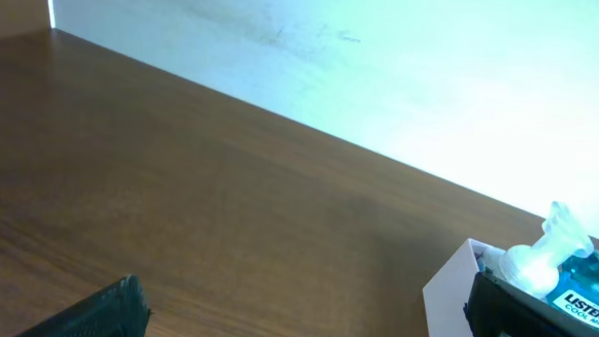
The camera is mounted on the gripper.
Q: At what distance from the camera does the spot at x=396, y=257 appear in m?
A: 0.416 m
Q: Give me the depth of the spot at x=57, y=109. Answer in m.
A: 0.454 m
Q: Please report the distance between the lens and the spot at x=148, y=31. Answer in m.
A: 0.609 m
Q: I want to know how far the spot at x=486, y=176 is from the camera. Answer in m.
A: 0.602 m
